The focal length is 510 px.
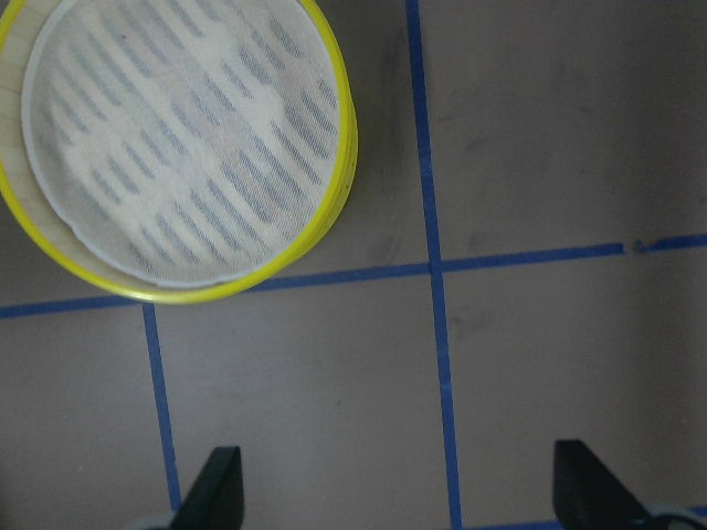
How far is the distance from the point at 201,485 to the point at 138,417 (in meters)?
0.368

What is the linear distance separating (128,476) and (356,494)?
0.662 feet

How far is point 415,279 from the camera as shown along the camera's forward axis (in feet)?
1.395

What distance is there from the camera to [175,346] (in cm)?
43.6

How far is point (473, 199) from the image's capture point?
1.368 feet

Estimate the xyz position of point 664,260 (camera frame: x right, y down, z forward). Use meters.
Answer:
(0.250, -0.001, 0.419)

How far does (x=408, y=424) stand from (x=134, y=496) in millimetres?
252

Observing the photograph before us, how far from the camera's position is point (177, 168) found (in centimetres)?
33.4

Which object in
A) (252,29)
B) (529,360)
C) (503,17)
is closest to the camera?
(252,29)

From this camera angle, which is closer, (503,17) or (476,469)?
(503,17)

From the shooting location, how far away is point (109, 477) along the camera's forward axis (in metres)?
0.451

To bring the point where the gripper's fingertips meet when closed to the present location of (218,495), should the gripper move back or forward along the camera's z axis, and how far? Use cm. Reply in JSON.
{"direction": "back", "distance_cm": 3.9}

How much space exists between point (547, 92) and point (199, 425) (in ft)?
1.321

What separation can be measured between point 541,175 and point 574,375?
17.1cm

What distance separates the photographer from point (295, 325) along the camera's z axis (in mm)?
432

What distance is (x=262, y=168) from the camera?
332 millimetres

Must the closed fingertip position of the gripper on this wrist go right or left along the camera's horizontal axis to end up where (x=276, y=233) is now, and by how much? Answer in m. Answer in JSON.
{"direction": "left", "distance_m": 0.066}

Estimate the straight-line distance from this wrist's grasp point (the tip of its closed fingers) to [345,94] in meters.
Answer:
0.205

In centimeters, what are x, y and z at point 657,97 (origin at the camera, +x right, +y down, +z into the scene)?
(23.7, -13.1, 40.5)

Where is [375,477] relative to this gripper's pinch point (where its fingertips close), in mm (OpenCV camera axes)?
(2, 128, 285)

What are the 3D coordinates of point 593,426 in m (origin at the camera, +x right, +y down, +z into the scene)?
(0.200, 0.141, 0.436)

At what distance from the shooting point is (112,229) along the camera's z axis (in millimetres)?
338

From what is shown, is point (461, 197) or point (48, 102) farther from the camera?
point (461, 197)

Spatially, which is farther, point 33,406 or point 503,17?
point 33,406

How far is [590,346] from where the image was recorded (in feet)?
1.404

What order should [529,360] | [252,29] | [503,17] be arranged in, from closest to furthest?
[252,29]
[503,17]
[529,360]

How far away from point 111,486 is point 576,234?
0.457m
